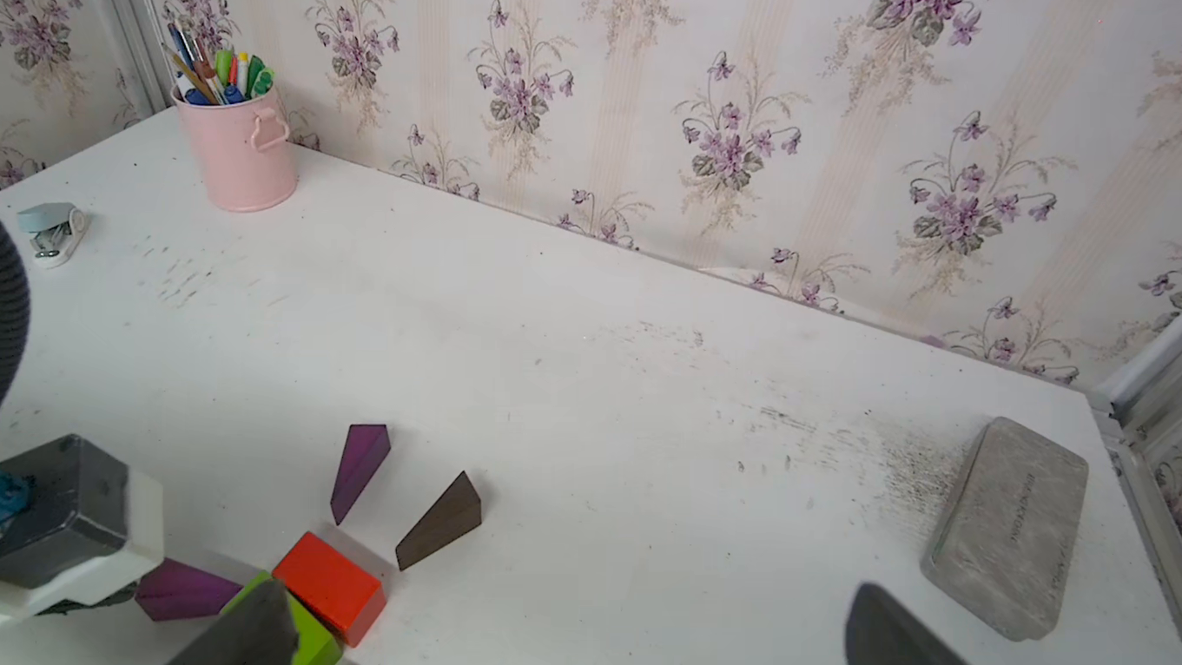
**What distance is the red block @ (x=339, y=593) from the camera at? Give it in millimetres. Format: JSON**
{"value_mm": 343}

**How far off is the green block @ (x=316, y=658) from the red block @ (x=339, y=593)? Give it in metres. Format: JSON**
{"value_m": 0.032}

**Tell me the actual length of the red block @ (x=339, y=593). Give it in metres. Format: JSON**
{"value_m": 0.065}

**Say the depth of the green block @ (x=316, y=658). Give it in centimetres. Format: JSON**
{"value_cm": 32.1}

